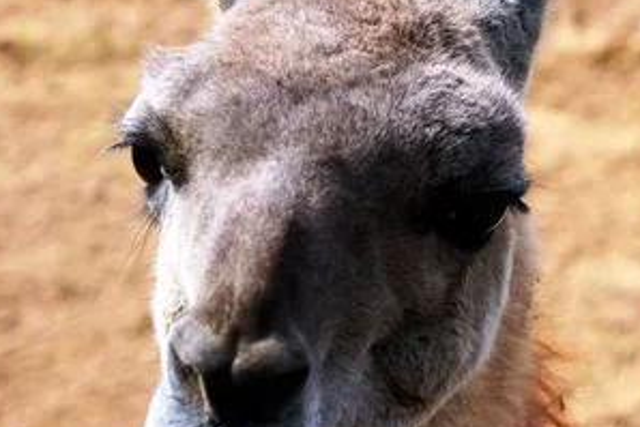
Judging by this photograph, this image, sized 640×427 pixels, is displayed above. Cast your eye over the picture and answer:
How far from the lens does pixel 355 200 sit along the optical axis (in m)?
3.24

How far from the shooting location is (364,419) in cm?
339

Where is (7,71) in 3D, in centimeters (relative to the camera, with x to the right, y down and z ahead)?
(-186, -84, 898)

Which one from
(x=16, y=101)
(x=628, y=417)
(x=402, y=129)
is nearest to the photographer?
(x=402, y=129)

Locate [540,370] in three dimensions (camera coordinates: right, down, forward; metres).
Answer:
(0.60, 0.43, 4.14)

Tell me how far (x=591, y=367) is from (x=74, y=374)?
2.50 m

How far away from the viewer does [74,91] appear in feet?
29.1

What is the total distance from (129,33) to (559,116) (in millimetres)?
2665

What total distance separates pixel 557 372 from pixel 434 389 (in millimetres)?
914

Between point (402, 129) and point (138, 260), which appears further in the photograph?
point (138, 260)

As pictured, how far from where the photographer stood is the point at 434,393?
3510 millimetres

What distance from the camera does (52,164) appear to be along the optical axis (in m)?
8.44

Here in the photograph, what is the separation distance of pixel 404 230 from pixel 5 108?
5.81 m

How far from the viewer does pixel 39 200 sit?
27.0ft

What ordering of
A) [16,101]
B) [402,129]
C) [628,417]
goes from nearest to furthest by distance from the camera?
1. [402,129]
2. [628,417]
3. [16,101]

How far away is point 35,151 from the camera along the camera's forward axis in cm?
852

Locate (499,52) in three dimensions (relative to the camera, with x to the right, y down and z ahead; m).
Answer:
(0.46, -0.41, 3.81)

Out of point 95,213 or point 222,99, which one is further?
point 95,213

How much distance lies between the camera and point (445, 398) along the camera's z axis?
3547 mm

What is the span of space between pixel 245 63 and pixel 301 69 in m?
0.14

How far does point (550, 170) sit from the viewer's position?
8.31 metres

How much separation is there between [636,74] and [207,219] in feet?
20.2

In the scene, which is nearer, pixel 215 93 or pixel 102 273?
pixel 215 93
